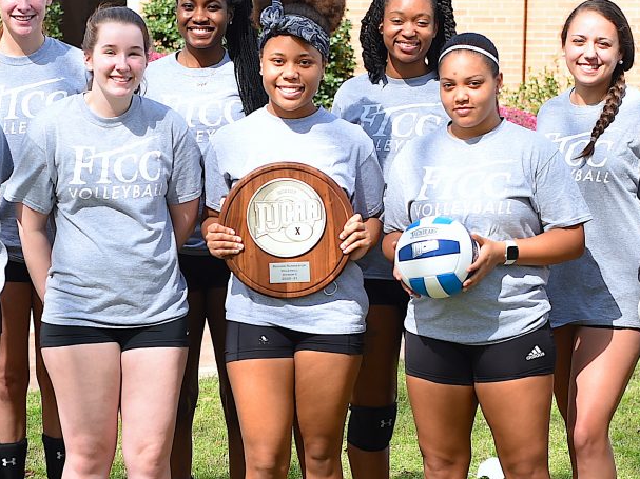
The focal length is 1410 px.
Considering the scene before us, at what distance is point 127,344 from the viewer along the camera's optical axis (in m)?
4.94

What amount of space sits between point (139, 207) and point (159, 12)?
420 inches

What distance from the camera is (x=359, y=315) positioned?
4860mm

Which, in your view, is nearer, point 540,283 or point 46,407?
point 540,283

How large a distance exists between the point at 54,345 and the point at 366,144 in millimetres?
1301

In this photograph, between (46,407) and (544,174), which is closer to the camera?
(544,174)

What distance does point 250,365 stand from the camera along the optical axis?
190 inches

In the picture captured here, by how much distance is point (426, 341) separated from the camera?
482 centimetres

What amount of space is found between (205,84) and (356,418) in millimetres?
1406

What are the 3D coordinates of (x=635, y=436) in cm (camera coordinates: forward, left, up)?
(805, -177, -111)

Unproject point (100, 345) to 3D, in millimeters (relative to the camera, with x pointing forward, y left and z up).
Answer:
(4879, 765, -371)

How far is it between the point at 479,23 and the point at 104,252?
12.8 meters

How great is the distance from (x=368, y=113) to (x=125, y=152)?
1000mm

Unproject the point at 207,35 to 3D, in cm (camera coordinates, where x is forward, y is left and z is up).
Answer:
(532, 42, 77)

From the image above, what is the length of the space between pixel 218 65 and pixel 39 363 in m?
1.43

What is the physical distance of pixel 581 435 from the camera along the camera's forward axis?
5038 mm

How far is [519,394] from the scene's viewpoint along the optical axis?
4.73 metres

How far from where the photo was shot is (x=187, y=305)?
5.04 meters

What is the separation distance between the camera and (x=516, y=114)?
12987mm

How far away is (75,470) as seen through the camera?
16.2 feet
